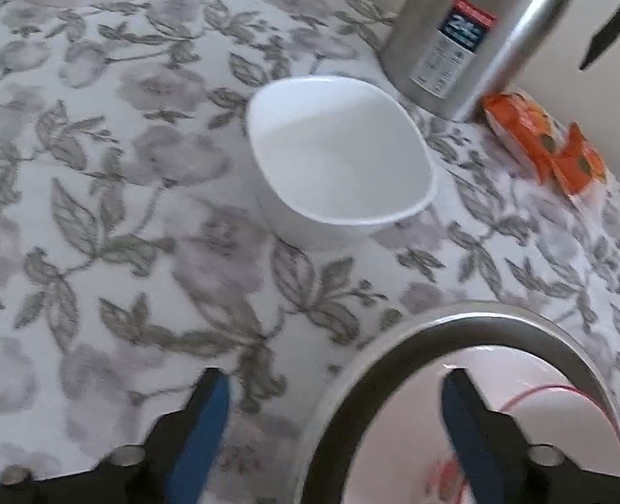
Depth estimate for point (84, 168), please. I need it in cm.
24.6 cm

